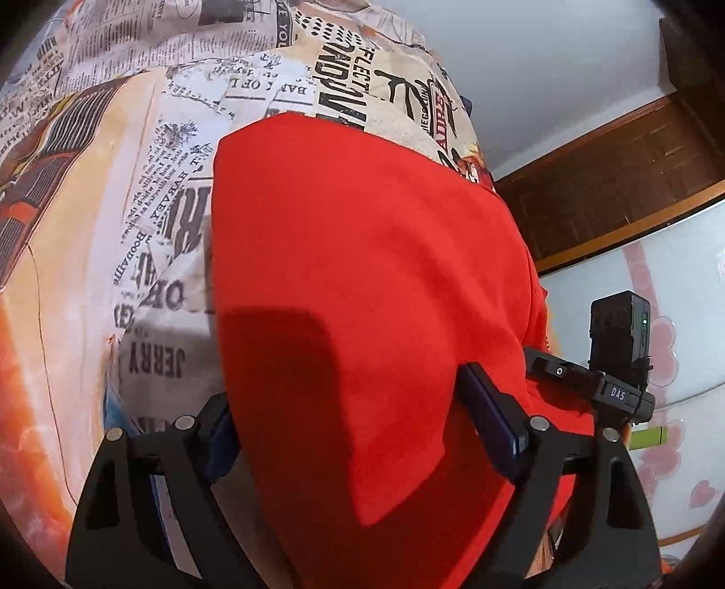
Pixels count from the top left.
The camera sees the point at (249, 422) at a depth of 3 inches.
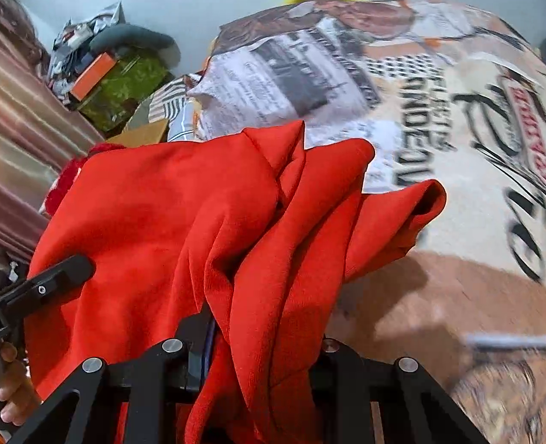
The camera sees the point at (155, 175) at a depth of 6 inches.
